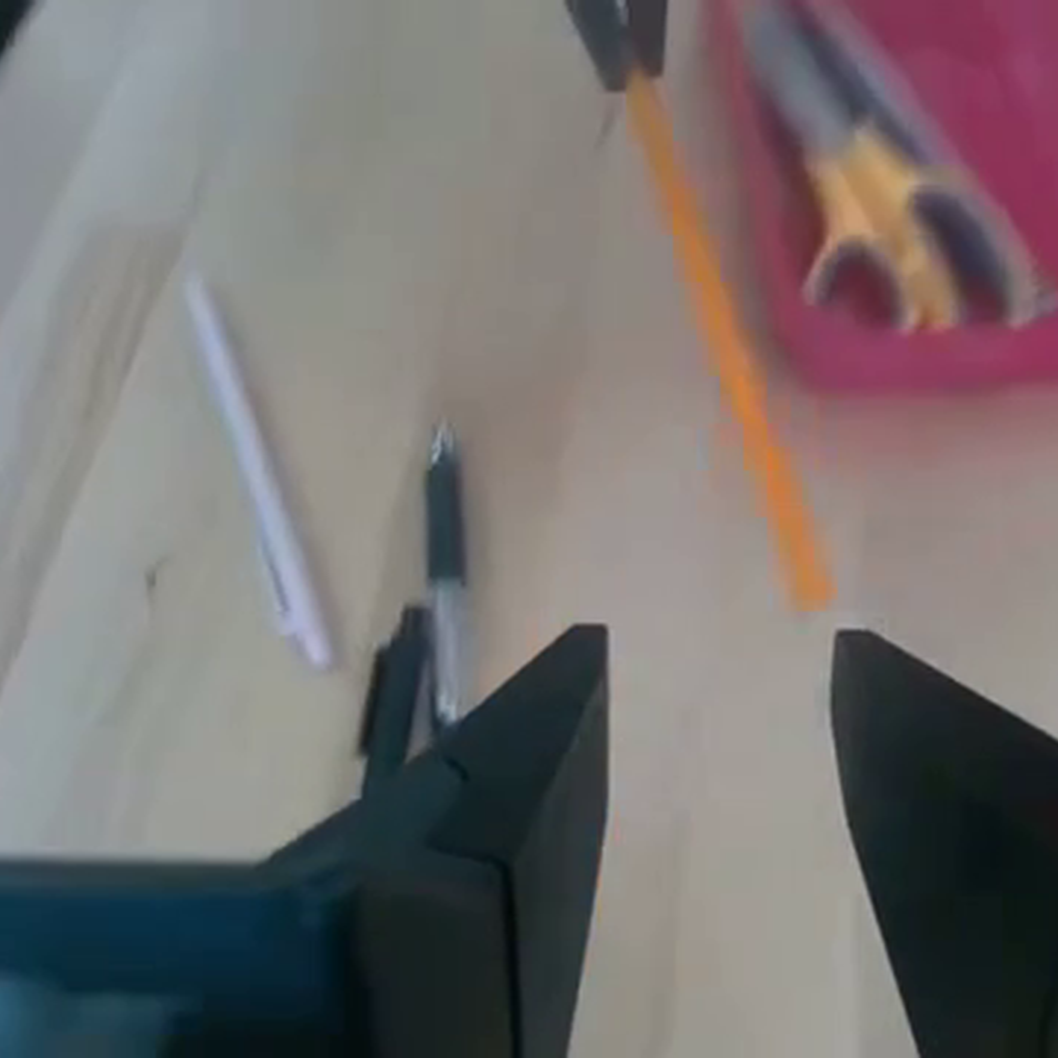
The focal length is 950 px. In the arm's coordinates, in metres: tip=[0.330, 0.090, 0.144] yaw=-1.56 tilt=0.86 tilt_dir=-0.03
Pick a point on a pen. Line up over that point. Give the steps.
Pen: at (283, 559)
Spot straight below the gripper: (630, 878)
Gap right in the picture: about -0.098 m
Gap up in the picture: about 0.082 m
Picture right, in the arm's axes = (cos(yaw), sin(yaw)) = (cos(-1.56), sin(-1.56)) = (0.011, -1.000)
Picture up, in the arm's axes = (-sin(yaw), cos(yaw)) = (1.000, 0.011)
Move = gap right * picture right + gap up * picture up = -0.098 * (0.011, -1.000) + 0.082 * (1.000, 0.011) = (0.081, 0.099) m
Goal = tip + move = (0.330, 0.090) + (0.081, 0.099) = (0.411, 0.189) m
Length of the move = sqrt(0.081^2 + 0.099^2) = 0.128 m
Lined up to begin with (within 0.02 m)? 0.128 >= 0.02, so no
